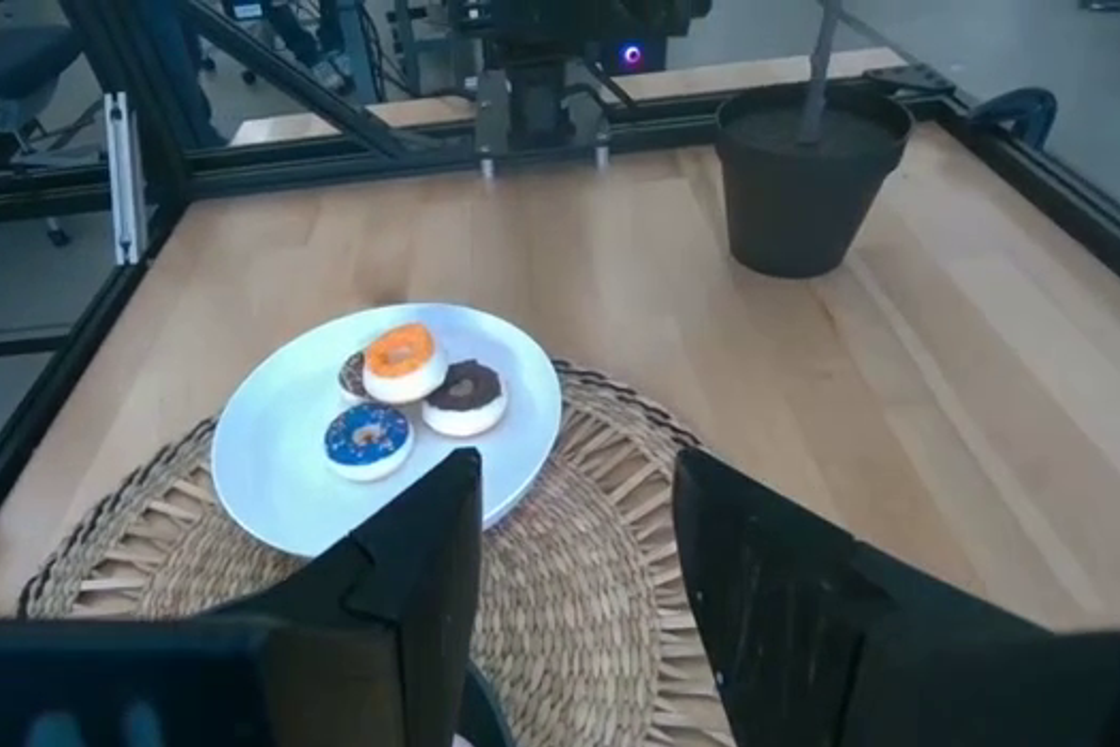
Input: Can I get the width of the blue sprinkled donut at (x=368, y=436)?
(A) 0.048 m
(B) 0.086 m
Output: (A) 0.048 m
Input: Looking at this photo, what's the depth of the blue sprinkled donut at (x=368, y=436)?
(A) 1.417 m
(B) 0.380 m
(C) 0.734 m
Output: (B) 0.380 m
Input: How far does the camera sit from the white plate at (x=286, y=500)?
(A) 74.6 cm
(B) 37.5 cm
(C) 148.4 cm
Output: (B) 37.5 cm
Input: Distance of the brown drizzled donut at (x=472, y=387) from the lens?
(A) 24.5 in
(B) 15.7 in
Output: (B) 15.7 in
